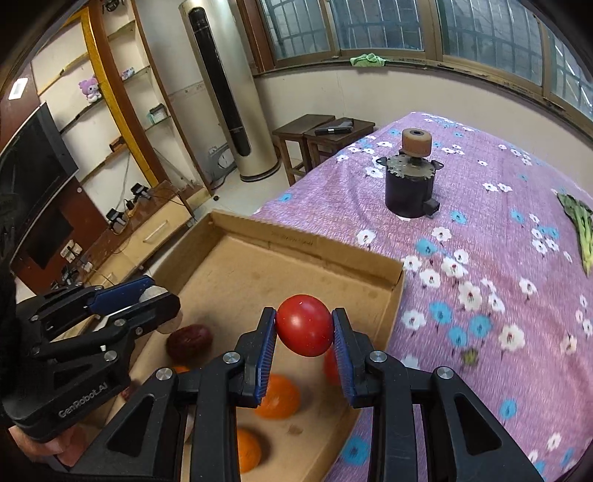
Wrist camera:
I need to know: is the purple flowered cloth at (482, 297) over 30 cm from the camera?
No
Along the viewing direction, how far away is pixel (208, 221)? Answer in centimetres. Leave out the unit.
23.2
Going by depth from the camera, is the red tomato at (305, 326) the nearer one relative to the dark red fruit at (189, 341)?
Yes
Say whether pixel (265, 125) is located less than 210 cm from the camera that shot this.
Yes
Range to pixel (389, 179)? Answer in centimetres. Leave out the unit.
22.5
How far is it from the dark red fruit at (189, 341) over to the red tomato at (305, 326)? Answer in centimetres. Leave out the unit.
10.9
